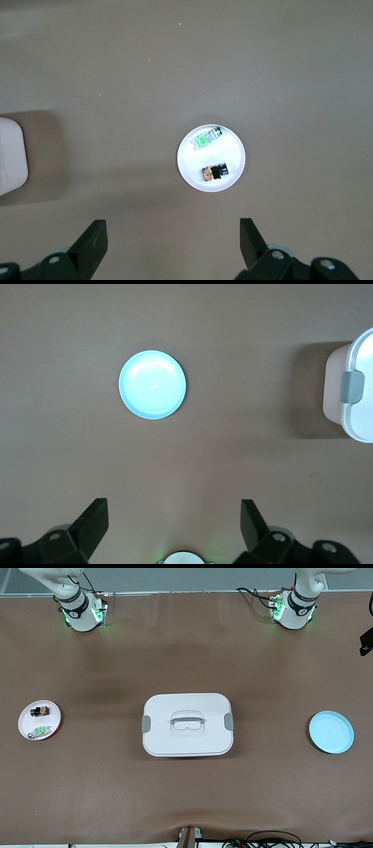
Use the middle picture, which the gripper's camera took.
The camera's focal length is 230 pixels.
### What's the as-the-crow-flies distance from pixel (310, 310) to the blue plate near (153, 384)?
About 45.1 cm apart.

### Which would the camera see as farther away: pixel (137, 323) or pixel (42, 489)?
The farther one is pixel (42, 489).

### The blue plate near (153, 384) is less than 30 cm from camera, true?
no

